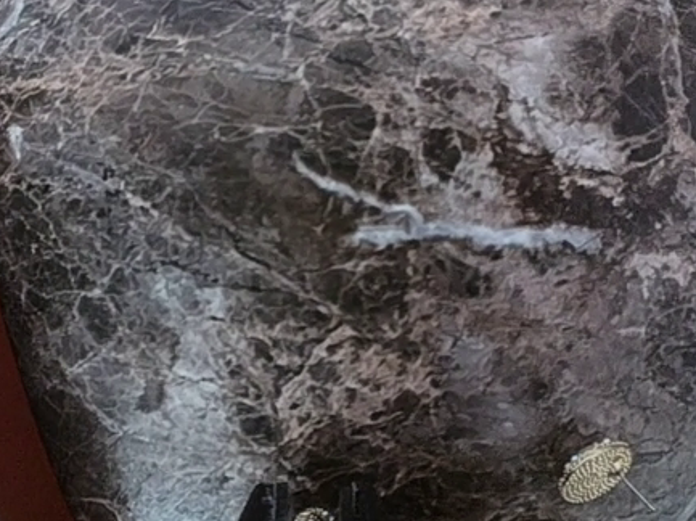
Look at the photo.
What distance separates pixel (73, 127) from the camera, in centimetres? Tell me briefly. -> Pixel (73, 127) appears at a camera distance of 11.0 centimetres.
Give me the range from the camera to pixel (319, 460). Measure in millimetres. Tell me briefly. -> From where the picture was taken, pixel (319, 460) is about 103 millimetres away.
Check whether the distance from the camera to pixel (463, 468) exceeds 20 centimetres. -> No.
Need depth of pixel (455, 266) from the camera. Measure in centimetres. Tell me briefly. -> From the viewpoint of this photo, pixel (455, 266) is 10.1 centimetres away.
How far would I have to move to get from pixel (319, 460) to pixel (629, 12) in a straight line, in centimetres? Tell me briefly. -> The straight-line distance between pixel (319, 460) and pixel (629, 12) is 11.1 centimetres.
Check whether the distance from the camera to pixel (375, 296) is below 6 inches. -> Yes.
